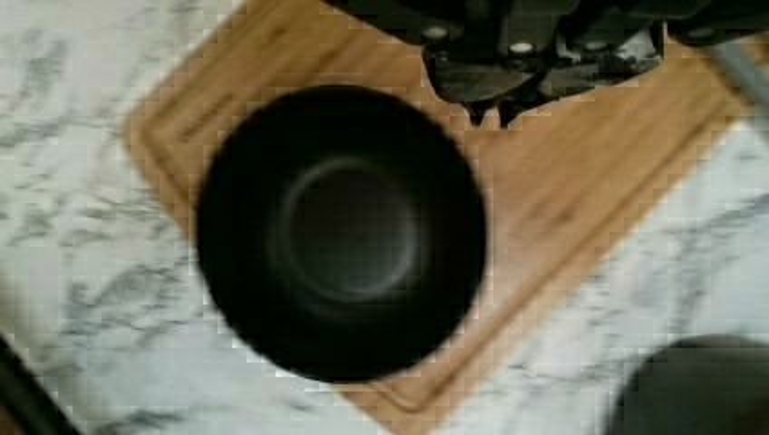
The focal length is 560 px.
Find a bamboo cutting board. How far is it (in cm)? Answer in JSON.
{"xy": [575, 171], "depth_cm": 38.4}
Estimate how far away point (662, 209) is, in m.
0.397
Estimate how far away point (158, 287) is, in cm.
39.8
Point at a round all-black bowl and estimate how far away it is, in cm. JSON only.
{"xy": [343, 216], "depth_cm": 38.0}
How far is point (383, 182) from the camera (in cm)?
38.2
